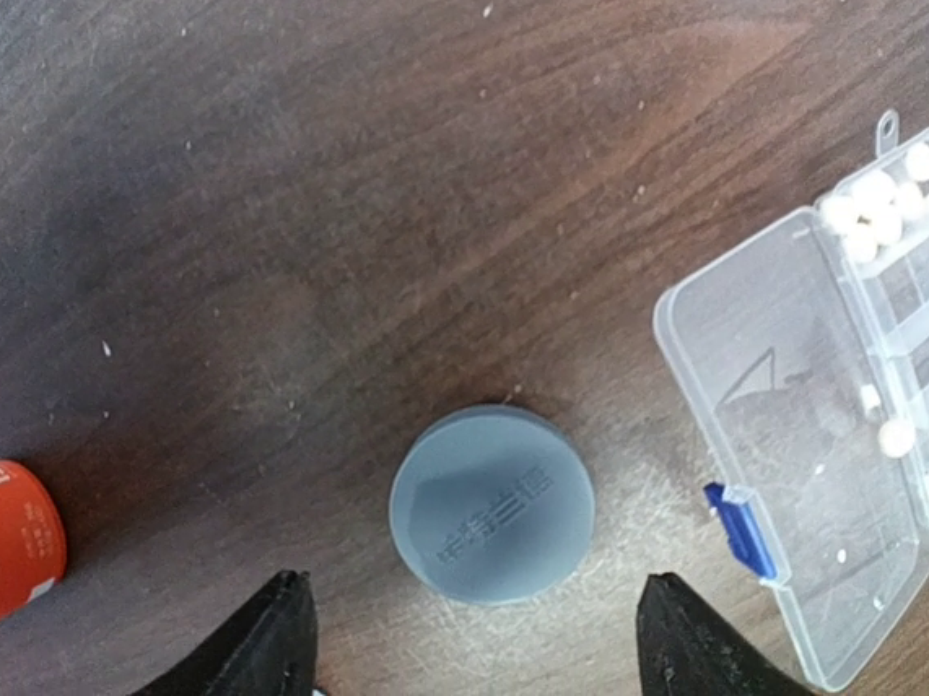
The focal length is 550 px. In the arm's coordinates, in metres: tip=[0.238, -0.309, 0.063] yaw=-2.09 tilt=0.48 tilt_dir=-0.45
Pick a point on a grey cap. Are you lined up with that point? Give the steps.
Grey cap: at (492, 504)
Going straight down, the gripper lands at: (482, 544)
Offset right in the picture ≈ 0.002 m
Offset up in the picture ≈ 0.011 m
Picture right, in the arm's axes = (cos(yaw), sin(yaw)) = (cos(-2.09), sin(-2.09)) = (-0.496, -0.868)
Picture up, in the arm's axes = (-sin(yaw), cos(yaw)) = (0.868, -0.496)
Move = offset right × picture right + offset up × picture up = 0.002 × (-0.496, -0.868) + 0.011 × (0.868, -0.496) = (0.009, -0.007) m
New position = tip + move = (0.238, -0.309) + (0.009, -0.007) = (0.247, -0.316) m
Length of the move = √(0.009² + (-0.007)²) = 0.011 m
Lined up (within 0.02 m)? 0.011 < 0.02, so yes
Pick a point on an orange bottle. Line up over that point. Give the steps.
Orange bottle: at (18, 537)
Going straight down, the gripper lands at: (482, 544)
Offset right in the picture ≈ -0.153 m
Offset up in the picture ≈ -0.016 m
Picture right, in the arm's axes = (cos(yaw), sin(yaw)) = (cos(-2.09), sin(-2.09)) = (-0.496, -0.868)
Picture up, in the arm's axes = (-sin(yaw), cos(yaw)) = (0.868, -0.496)
Move = offset right × picture right + offset up × picture up = -0.153 × (-0.496, -0.868) + (-0.016) × (0.868, -0.496) = (0.062, 0.141) m
New position = tip + move = (0.238, -0.309) + (0.062, 0.141) = (0.300, -0.168) m
Length of the move = √(0.062² + 0.141²) = 0.154 m
Lined up to begin with (within 0.02 m)? 0.154 ≥ 0.02, so no
